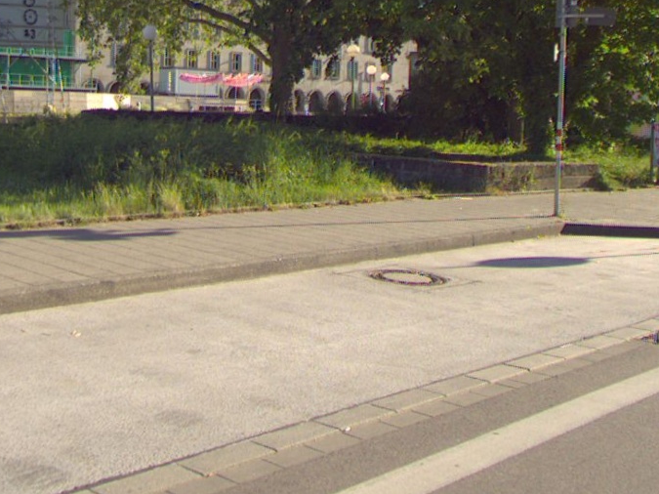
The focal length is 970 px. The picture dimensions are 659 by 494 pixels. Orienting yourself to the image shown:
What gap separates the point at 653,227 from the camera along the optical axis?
14378 mm

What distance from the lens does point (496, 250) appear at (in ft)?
38.0

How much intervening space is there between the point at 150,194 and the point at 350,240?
9.82 ft

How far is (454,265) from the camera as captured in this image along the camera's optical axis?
1036 cm

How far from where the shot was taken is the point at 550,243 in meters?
12.5

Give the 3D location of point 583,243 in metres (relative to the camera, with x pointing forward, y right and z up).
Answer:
(12.68, 2.97, 0.09)

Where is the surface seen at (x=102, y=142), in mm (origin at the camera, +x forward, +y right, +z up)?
(13656, -3245, 1428)

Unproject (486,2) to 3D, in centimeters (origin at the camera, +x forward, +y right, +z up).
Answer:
(1961, 302, 463)

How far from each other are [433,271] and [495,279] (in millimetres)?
578

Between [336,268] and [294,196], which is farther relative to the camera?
[294,196]

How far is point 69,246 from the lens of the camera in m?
8.76

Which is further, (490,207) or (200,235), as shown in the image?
(490,207)

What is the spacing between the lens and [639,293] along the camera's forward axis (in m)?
9.63

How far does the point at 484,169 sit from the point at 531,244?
4733mm

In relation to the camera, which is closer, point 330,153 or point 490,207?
point 490,207

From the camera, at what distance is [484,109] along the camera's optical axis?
33358 millimetres

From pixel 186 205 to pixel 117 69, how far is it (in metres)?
25.4

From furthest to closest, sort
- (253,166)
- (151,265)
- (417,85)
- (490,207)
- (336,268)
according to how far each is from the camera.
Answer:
(417,85), (490,207), (253,166), (336,268), (151,265)

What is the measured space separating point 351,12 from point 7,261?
15165mm

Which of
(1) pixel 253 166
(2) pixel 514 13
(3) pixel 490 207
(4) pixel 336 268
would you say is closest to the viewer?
(4) pixel 336 268

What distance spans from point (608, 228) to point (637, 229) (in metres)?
0.36

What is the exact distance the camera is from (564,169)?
59.8ft

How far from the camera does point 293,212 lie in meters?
12.5
